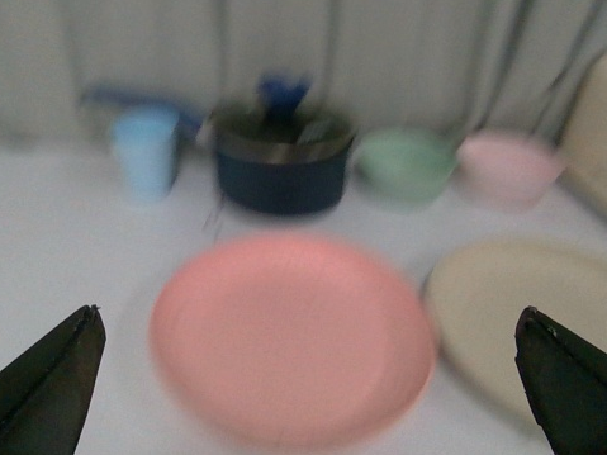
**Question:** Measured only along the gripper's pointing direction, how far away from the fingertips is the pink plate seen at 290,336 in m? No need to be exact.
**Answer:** 0.24 m.

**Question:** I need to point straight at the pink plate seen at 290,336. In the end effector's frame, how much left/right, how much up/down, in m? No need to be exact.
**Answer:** Right 0.02 m, then down 0.24 m.

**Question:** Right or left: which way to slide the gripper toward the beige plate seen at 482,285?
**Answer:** Right.

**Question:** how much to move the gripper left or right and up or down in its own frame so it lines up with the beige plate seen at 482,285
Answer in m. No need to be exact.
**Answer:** Right 0.21 m, then down 0.24 m.

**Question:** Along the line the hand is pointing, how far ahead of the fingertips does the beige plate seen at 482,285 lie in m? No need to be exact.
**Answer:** 0.30 m.

